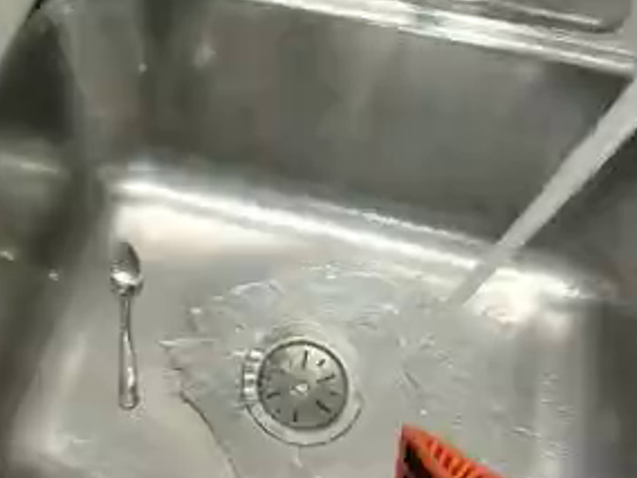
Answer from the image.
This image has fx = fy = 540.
[request] In terms of distance to the camera, which is greater: the spot at pixel <3, 171> or the spot at pixel <599, 234>?
[reply] The spot at pixel <599, 234>.
[request] Report the point-to-point distance between the spot at pixel <420, 122> and the spot at pixel <30, 375>.
[reply] 14.5 inches.
[request] Would you say the spot at pixel <30, 375> or the spot at pixel <37, 102> is farther from the camera?
[reply] The spot at pixel <30, 375>.
[request] Tell me how far it is between the spot at pixel <635, 297> and the spot at pixel <561, 189>.
[reply] 10.6 inches.
[request] Depth estimate for the spot at pixel <420, 122>, please.
[reply] 17.0 inches.
[request] How far back from the lens is the spot at pixel <635, 297>?
[reply] 18.9 inches.
[request] the depth at the spot at pixel <561, 189>?
[reply] 10.3 inches.
[request] The spot at pixel <3, 171> is how far from the spot at pixel <599, 234>?
[reply] 17.7 inches.
